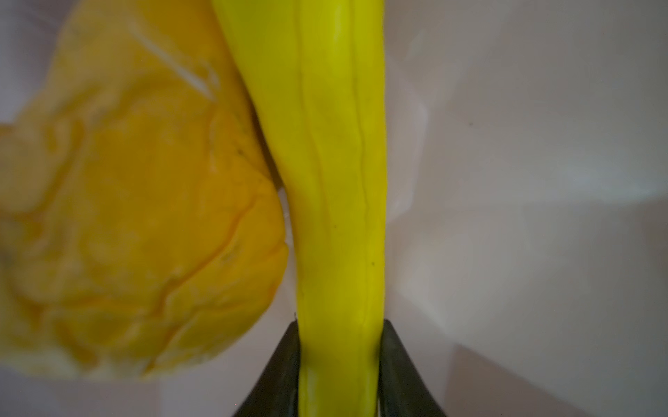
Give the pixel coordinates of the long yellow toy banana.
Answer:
(336, 162)

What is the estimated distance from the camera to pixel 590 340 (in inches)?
2.73

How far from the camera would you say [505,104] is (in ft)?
0.210

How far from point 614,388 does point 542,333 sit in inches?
0.72

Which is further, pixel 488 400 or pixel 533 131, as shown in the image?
pixel 488 400

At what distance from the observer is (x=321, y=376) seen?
7.6 cm

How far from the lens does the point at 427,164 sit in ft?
0.262

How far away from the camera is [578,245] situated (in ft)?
0.224

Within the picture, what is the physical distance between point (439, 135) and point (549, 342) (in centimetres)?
7.2

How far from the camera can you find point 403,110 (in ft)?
0.243

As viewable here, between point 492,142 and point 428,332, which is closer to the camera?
point 492,142

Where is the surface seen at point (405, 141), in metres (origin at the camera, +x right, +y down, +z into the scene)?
(0.023, -0.019, 0.078)

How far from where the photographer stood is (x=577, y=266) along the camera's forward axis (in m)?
0.069

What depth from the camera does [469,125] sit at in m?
0.070

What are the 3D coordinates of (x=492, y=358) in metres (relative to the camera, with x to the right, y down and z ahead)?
(0.057, 0.054, 0.086)

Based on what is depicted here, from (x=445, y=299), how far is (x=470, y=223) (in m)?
0.032

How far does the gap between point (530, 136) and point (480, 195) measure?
2.1 cm
